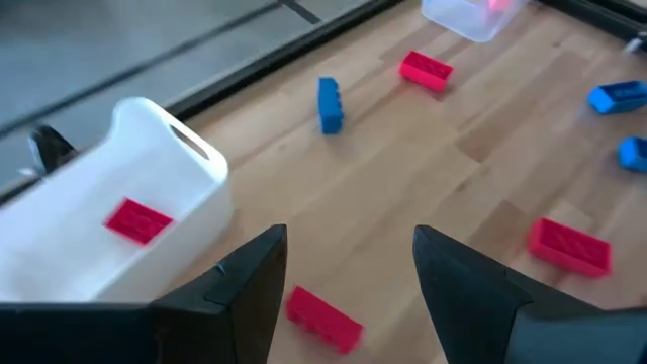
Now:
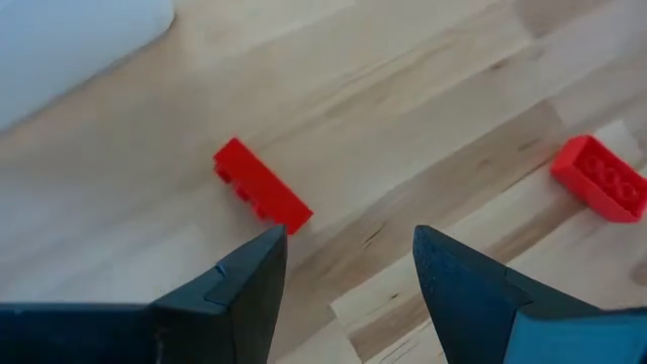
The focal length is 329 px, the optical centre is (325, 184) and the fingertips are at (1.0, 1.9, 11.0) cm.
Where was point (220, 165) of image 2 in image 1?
[290, 308]
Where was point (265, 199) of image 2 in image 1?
[325, 324]
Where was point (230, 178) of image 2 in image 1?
[299, 316]
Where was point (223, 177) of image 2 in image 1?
[293, 319]
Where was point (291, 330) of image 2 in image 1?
out of view
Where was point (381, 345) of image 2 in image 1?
out of view
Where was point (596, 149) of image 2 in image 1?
[552, 226]
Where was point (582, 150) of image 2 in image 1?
[542, 230]
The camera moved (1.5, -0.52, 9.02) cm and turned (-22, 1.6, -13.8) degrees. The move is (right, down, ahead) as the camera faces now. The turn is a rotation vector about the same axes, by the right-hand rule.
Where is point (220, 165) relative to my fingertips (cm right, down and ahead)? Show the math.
In image 1: (290, 308)
Lens distortion: small
With the camera's turn undone = (290, 308) rotated by (22, -1.6, 13.8) degrees = (271, 165)
Disparity in x = 271 − 220 = 51 px
Pixels from centre = 271 − 325 = -54 px
Depth = (focal length × move right − pixels from centre × move ahead) / disparity = (329 × 1.5 − (-54) × 9.02) / 51 = (493.5 − (-487.08)) / 51 = 980.58 / 51 = 19.2 cm
Right of the camera = (x − centre x) × depth / focal length = (220 − 325) × 19.2 / 329 = -6.1 cm
Down from the camera = (y − centre y) × depth / focal length = (165 − 184) × 19.2 / 329 = -1.1 cm
From the fingertips = (right, down, depth) − fingertips = (-6.1, -1.1, 19.2) − (1.0, 1.9, 11.0) = (-7.1, -3.0, 8.2) cm
Between the fingers? no
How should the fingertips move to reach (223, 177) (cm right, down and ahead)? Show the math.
In image 1: (293, 319)
Lens distortion: small
With the camera's turn undone = (293, 319) rotated by (22, -1.6, 13.8) degrees = (272, 176)
Disparity in x = 272 − 223 = 49 px
Pixels from centre = 272 − 325 = -53 px
Depth = (focal length × move right − pixels from centre × move ahead) / disparity = (329 × 1.5 − (-53) × 9.02) / 49 = (493.5 − (-478.06)) / 49 = 971.56 / 49 = 19.8 cm
Right of the camera = (x − centre x) × depth / focal length = (223 − 325) × 19.8 / 329 = -6.1 cm
Down from the camera = (y − centre y) × depth / focal length = (177 − 184) × 19.8 / 329 = -0.4 cm
From the fingertips = (right, down, depth) − fingertips = (-6.1, -0.4, 19.8) − (1.0, 1.9, 11.0) = (-7.1, -2.3, 8.8) cm
Between the fingers? no
